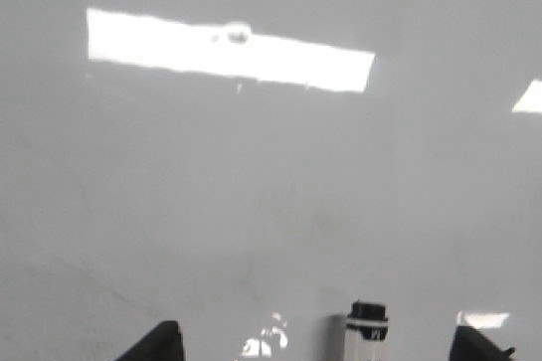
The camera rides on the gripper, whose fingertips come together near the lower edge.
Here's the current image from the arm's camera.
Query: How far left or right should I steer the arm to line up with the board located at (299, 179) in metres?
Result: 0.006 metres left.
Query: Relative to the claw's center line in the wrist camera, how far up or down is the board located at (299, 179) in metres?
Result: 0.019 metres up.
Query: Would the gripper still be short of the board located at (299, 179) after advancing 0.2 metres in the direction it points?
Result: No.
